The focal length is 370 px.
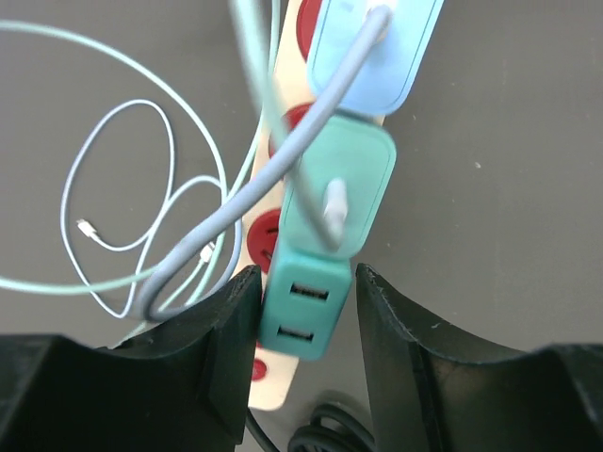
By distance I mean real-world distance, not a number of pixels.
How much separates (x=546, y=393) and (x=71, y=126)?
0.425 metres

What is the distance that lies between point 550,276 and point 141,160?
30.5 centimetres

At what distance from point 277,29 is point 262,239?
0.531 ft

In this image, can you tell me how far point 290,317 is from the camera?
0.405 ft

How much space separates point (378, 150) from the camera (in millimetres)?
103

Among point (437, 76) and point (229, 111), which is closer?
point (437, 76)

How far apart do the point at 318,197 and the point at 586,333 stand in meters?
0.163

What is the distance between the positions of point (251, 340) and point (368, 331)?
1.54 inches

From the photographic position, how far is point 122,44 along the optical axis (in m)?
0.323

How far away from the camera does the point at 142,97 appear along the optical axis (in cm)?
31.3

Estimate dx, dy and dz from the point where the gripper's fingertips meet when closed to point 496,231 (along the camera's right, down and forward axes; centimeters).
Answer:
(10.1, -1.7, 4.7)

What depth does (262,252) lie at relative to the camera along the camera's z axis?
16.3 centimetres

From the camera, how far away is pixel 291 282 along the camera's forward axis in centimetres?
11.7

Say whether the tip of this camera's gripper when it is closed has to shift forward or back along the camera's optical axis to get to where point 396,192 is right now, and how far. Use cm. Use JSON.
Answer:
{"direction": "forward", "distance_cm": 7.0}

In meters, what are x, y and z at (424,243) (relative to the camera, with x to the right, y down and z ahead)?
(0.068, 0.010, 0.212)

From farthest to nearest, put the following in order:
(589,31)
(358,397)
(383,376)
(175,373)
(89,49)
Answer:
(89,49), (358,397), (589,31), (383,376), (175,373)

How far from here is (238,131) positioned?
0.883 feet

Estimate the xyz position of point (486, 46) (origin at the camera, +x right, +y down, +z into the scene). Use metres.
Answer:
(0.098, -0.097, 0.197)

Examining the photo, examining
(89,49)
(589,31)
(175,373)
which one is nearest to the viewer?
(175,373)

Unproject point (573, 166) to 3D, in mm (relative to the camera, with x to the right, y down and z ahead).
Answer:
(132, -30, 180)

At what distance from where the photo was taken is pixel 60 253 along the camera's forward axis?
1.197 feet

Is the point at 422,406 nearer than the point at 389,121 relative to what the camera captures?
Yes

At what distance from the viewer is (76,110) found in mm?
352

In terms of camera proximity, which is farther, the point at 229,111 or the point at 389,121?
the point at 229,111

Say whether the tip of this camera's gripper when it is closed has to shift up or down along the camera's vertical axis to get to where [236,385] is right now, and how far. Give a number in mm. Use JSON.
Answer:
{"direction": "down", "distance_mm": 25}

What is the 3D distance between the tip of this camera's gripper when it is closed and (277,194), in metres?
0.036

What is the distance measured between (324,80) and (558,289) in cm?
16.5
